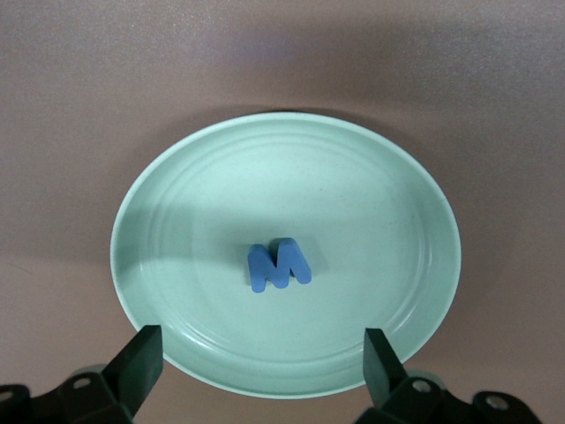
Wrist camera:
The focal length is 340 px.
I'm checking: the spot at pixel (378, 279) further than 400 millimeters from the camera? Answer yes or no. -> no
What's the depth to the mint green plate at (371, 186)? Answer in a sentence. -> The z-distance from the camera to the mint green plate at (371, 186) is 193 millimeters.
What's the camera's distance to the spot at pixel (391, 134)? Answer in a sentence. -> The camera is separated from the spot at pixel (391, 134) by 187 millimeters.
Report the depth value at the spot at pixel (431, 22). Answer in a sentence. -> The spot at pixel (431, 22) lies at roughly 163 millimeters from the camera.
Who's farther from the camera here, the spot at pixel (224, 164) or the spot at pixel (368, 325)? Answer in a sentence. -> Comparing the spot at pixel (224, 164) with the spot at pixel (368, 325), the object at greater depth is the spot at pixel (368, 325).
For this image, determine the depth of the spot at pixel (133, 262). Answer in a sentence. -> The distance between the lens and the spot at pixel (133, 262) is 204 millimeters.
